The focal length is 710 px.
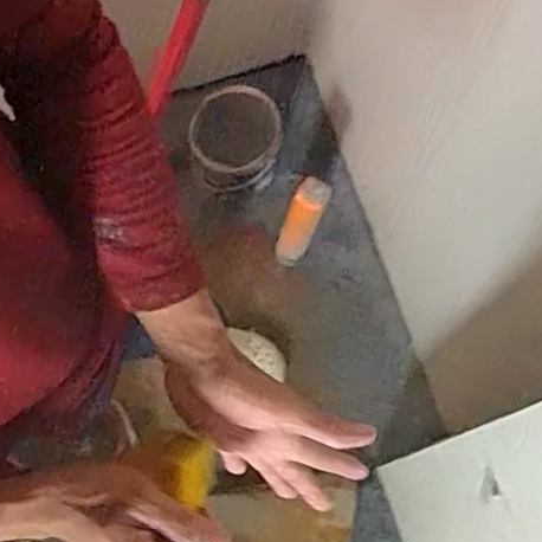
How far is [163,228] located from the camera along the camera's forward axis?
1.494 feet

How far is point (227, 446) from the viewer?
1.705 ft

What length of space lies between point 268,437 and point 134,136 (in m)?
0.218

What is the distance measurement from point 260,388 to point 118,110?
0.638 feet

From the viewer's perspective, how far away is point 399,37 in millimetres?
1380

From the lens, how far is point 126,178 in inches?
17.50

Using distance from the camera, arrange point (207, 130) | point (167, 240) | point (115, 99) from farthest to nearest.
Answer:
point (207, 130) > point (167, 240) > point (115, 99)

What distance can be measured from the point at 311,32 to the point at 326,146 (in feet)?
0.736

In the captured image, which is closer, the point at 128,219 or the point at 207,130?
the point at 128,219

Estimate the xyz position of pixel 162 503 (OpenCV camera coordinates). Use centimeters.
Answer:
(-6.8, 14.6, 43.0)

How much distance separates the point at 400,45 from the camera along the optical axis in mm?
1387

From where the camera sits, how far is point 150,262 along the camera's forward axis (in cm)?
46.1

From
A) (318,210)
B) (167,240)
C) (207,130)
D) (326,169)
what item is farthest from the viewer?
(326,169)

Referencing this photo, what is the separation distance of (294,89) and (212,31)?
24.0 centimetres

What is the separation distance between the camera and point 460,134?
4.409ft

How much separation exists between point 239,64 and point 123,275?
1264mm

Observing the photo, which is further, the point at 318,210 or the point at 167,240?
the point at 318,210

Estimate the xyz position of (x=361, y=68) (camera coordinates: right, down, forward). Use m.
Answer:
(0.167, -0.387, 1.456)

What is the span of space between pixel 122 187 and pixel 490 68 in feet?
3.192

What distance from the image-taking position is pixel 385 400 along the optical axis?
1.468 metres

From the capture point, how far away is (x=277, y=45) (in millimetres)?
1570

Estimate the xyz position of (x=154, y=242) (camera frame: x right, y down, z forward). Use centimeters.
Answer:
(-7.6, -1.9, 45.7)

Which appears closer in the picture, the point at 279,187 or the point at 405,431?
the point at 405,431
